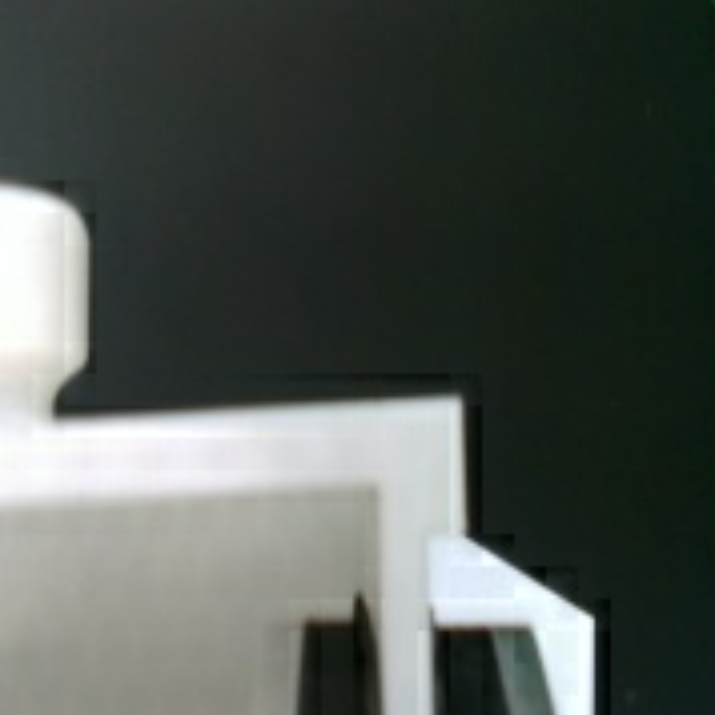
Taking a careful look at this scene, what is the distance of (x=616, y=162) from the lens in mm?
317

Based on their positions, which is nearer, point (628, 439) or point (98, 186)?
point (98, 186)

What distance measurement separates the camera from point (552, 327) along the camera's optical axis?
0.274m

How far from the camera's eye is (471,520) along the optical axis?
0.235 metres

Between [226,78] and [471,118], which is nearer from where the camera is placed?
[226,78]

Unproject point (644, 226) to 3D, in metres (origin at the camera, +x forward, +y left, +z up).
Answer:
(0.324, -0.147, 0.038)

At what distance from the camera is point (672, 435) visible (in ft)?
1.031

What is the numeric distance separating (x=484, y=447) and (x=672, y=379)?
0.447 ft

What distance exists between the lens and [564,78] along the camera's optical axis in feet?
0.990

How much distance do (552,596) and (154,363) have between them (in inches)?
6.39

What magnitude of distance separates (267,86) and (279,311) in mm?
43

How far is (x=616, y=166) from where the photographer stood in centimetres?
31.6

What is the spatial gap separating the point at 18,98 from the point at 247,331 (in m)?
0.070

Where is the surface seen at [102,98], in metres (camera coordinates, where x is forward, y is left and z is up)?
(0.178, 0.072, 0.041)

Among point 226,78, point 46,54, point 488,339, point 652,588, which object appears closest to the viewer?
point 46,54

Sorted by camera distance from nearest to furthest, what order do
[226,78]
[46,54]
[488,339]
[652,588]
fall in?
[46,54], [226,78], [488,339], [652,588]

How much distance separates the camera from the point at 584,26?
0.318m

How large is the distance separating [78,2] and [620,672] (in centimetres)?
24.8

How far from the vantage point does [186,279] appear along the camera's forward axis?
18.5 centimetres

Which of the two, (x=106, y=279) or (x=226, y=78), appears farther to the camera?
(x=226, y=78)

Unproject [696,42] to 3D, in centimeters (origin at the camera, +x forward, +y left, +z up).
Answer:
(38.3, -20.5, 10.7)

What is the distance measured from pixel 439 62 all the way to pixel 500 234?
47 mm

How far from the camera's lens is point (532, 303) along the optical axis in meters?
0.269
